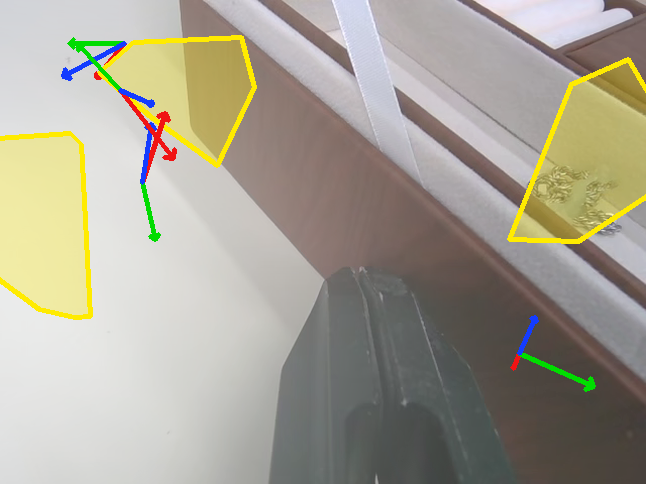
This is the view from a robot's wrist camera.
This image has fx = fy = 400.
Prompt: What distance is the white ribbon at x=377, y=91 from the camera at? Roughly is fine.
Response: I'd estimate 75 millimetres.

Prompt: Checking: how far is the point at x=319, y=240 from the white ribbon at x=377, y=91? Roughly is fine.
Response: The distance is about 46 millimetres.

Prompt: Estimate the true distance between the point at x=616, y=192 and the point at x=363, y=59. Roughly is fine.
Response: Roughly 86 millimetres in a straight line.

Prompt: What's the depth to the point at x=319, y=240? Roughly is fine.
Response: Close to 110 millimetres.

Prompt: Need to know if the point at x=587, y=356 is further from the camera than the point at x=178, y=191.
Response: No.

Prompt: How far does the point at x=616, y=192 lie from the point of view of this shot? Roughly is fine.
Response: Around 112 millimetres.

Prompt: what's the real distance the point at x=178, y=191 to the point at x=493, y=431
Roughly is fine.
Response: About 111 millimetres.

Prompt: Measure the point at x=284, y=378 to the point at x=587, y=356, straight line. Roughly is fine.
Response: Straight line: 49 millimetres.

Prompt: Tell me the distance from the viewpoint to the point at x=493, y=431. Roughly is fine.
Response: It's about 57 millimetres away.

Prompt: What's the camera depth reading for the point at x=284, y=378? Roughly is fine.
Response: 64 millimetres or so.

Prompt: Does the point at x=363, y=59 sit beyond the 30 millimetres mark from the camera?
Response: Yes.

